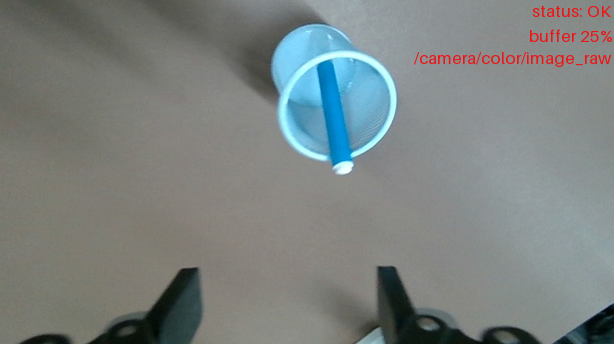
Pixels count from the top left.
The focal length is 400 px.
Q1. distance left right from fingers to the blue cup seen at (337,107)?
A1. right by 0.030 metres

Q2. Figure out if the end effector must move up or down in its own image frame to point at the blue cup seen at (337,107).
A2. up

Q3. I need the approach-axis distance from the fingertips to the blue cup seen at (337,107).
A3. about 0.152 metres

